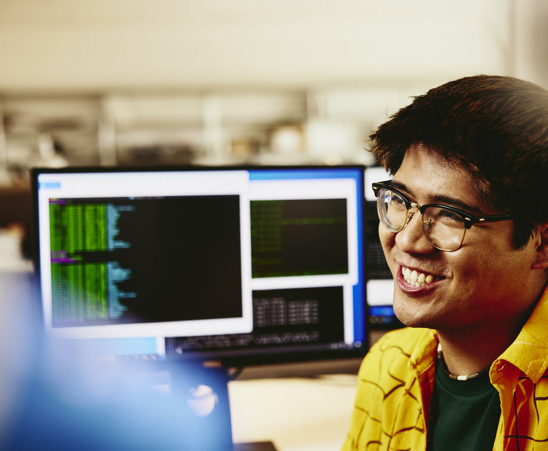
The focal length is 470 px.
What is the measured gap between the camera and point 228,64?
4648 millimetres

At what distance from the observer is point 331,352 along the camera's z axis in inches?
39.7

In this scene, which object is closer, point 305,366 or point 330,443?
point 330,443

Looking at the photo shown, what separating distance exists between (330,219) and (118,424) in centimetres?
57

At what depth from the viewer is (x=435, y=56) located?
189 inches

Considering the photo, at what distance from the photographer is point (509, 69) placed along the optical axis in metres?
4.84

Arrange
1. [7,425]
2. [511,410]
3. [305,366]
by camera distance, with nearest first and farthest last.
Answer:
1. [511,410]
2. [7,425]
3. [305,366]

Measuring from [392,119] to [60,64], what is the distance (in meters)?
4.55

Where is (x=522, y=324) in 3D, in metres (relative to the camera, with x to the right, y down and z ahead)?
(0.38, 0.15, 0.72)

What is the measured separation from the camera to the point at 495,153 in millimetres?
668

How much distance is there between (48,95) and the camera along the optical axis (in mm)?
4605

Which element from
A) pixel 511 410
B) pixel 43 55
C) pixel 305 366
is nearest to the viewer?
pixel 511 410

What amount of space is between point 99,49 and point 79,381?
4327mm

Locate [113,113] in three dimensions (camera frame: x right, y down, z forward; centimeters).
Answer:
(-157, -110, 461)

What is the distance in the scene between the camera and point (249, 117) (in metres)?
4.80

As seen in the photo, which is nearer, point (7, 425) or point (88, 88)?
point (7, 425)

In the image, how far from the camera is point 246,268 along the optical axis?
3.22 feet

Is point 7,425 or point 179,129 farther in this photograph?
point 179,129

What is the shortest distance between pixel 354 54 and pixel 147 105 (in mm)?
2132

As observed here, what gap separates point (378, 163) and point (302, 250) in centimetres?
27

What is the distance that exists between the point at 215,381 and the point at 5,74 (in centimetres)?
466

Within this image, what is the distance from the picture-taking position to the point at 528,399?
62cm

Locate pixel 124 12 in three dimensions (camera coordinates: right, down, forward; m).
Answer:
(-1.44, -2.06, 4.55)
